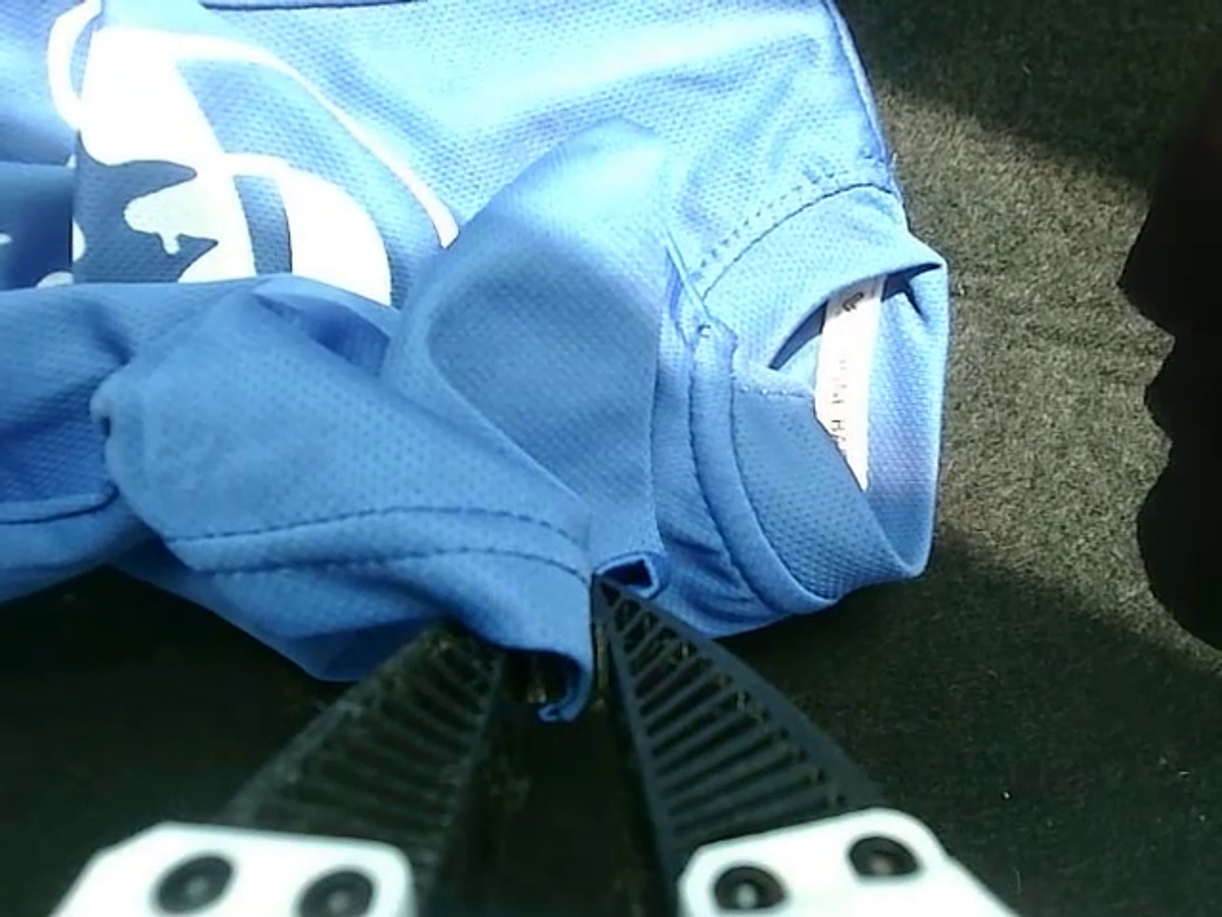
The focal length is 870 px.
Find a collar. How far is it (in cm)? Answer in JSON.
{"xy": [842, 384], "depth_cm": 16.0}
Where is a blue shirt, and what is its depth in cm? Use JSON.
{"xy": [476, 363], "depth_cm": 13.7}
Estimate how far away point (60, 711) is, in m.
0.196
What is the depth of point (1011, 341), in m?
0.192
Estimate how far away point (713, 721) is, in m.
0.099
